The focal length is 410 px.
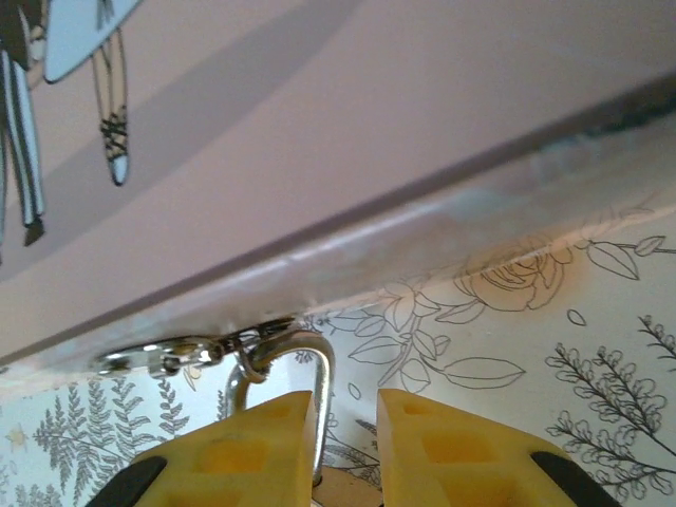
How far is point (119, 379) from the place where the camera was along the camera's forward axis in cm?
18.7

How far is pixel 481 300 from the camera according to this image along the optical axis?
4.36 inches

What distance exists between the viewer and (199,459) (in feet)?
0.209

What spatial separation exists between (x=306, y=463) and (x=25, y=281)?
0.057m

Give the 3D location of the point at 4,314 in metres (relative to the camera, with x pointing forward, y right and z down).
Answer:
(0.066, -0.054, 0.010)

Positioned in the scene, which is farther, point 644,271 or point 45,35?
point 644,271

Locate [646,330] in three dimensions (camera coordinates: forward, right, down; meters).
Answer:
(0.092, 0.069, 0.017)

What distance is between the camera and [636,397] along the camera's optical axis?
0.092m

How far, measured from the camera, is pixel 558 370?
10.1 centimetres

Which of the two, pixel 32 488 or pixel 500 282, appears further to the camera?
pixel 32 488

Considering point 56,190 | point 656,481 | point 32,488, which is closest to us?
point 56,190

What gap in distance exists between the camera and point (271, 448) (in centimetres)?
6.8

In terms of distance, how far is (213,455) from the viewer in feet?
0.226

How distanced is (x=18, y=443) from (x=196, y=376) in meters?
0.153

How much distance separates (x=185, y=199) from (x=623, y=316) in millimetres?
99

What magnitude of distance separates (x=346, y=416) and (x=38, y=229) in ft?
0.322

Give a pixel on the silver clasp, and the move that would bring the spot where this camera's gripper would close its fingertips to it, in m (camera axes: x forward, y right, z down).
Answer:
(158, 359), offset (-0.034, -0.027, -0.020)

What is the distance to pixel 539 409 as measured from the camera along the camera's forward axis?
102mm
